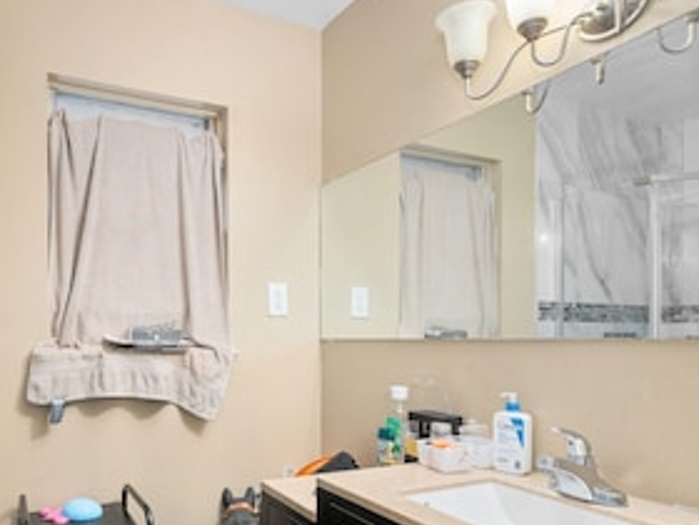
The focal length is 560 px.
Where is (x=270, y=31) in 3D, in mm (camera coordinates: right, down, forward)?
(-335, -853, 2274)

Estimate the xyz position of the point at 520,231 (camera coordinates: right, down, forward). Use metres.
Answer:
(0.41, -0.06, 1.55)

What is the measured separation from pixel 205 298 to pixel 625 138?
1.29 meters

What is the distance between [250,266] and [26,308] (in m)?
0.80

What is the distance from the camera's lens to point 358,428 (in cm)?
200

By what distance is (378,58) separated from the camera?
210cm

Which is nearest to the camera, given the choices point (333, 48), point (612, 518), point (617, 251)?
point (612, 518)

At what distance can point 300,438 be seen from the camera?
6.95ft

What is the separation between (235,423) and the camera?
1.97 m

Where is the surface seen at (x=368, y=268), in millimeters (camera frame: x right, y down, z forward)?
(41, 46, 2073)

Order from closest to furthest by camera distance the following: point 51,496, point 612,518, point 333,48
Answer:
point 612,518, point 51,496, point 333,48

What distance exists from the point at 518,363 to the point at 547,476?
29cm

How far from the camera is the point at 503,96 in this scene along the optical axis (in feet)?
5.33

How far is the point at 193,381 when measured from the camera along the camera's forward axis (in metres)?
1.85

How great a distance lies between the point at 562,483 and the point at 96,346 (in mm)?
1392

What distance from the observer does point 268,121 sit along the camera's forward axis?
7.28 feet

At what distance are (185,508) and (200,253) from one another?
2.97 ft

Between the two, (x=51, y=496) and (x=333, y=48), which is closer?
(x=51, y=496)

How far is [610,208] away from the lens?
53.8 inches

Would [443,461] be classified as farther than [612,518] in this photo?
Yes

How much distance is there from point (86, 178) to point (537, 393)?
1507 millimetres

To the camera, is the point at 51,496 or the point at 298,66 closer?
the point at 51,496

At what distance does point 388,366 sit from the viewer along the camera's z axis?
6.32 feet
